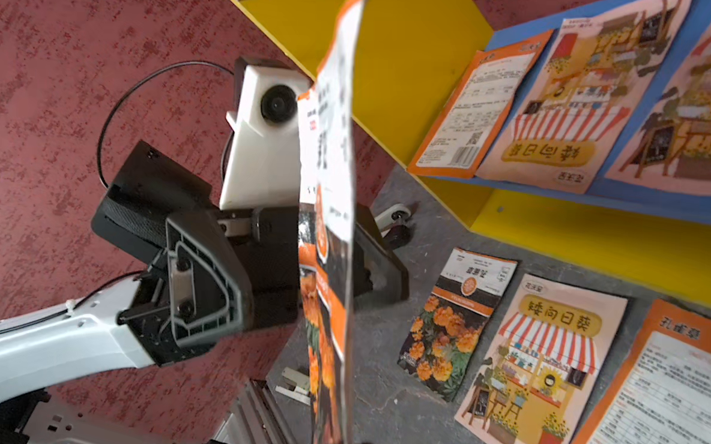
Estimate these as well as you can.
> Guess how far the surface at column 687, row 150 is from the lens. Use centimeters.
25.9 cm
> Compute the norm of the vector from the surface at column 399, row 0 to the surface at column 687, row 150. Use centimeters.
32.3 cm
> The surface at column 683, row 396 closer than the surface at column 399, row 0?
Yes
